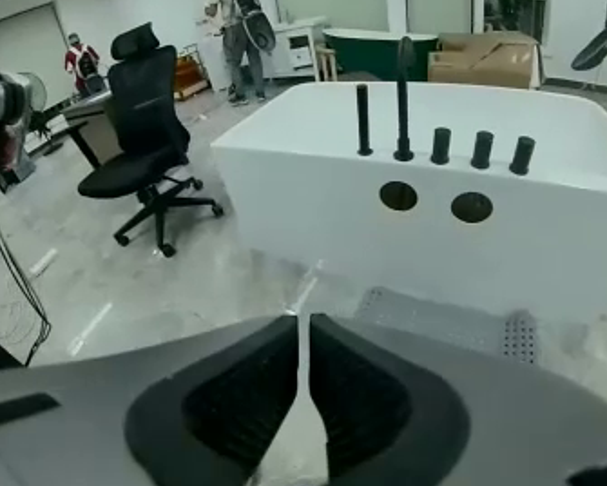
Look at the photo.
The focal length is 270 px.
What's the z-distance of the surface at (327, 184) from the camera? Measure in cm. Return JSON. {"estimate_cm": 80.2}
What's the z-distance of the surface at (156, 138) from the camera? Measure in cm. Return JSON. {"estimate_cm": 132.0}
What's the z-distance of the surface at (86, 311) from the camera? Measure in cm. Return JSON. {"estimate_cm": 117.3}
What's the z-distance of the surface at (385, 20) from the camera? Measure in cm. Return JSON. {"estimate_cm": 250.5}
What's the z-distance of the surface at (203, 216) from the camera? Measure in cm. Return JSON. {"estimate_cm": 156.0}
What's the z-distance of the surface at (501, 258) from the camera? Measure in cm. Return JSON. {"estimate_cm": 70.1}
